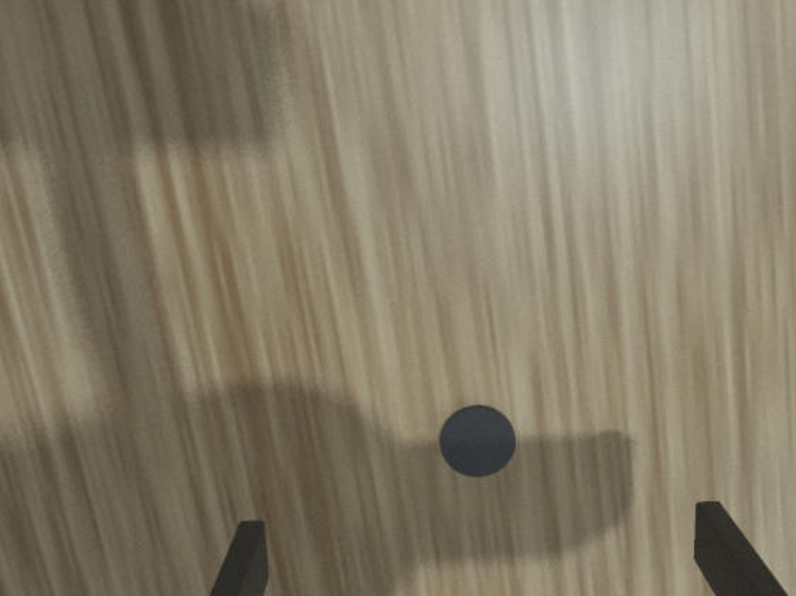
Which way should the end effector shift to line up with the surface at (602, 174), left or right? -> right
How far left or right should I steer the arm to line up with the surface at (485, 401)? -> 4 millimeters right
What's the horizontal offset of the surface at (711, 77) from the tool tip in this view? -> 57 millimeters right
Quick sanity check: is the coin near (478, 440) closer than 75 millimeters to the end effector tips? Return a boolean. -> true
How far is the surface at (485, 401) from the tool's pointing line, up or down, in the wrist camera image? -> 12 millimeters up
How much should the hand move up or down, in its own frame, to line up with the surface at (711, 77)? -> 94 millimeters up
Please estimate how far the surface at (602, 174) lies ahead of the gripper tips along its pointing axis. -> 42 millimeters
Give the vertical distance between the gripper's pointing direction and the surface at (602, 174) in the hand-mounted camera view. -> 71 millimeters up
